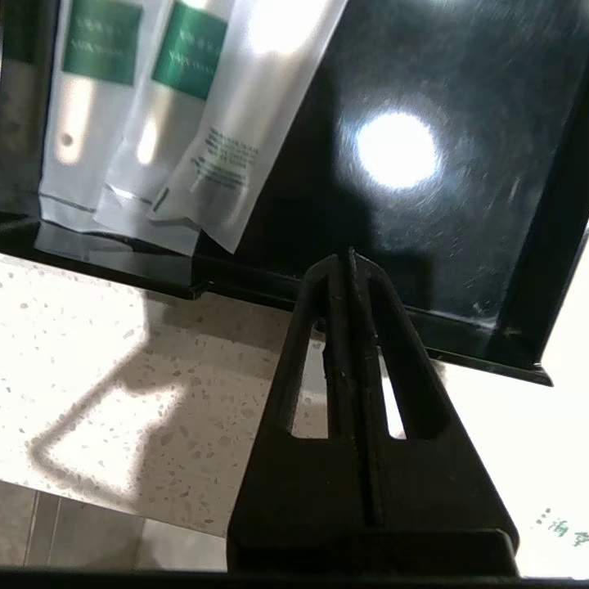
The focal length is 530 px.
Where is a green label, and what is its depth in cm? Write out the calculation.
Pixel: (191, 46)
Edge pixels: (162, 42), (219, 59)
Size in pixels = sqrt((219 - 162)^2 + (59 - 42)^2) = 59 px
Actual size ≈ 2.1 cm
Depth = focal length * actual size / size in pixels = 530 * 2.1 / 59 = 18.9 cm
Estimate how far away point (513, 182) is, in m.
0.203
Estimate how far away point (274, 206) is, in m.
0.213
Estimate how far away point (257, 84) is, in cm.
18.9
